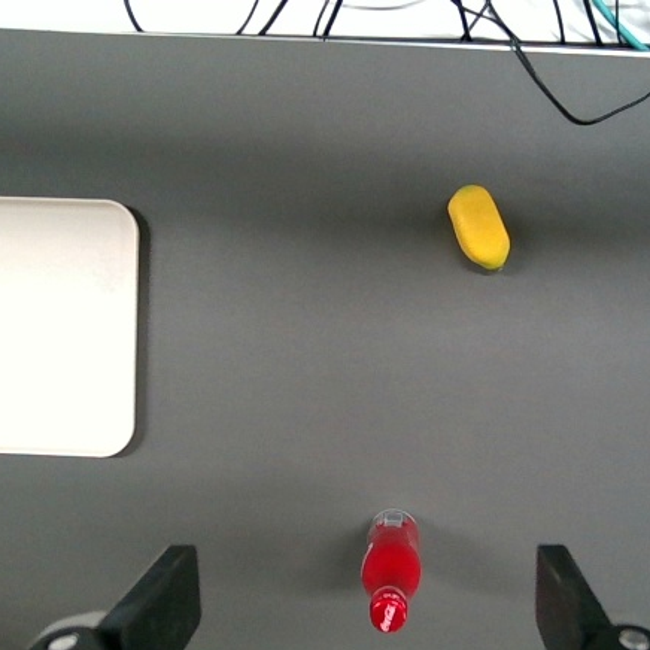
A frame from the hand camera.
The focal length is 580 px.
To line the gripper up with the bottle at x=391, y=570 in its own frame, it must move 15.9 cm down.
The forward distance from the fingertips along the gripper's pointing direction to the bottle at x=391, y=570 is 29.6 cm.
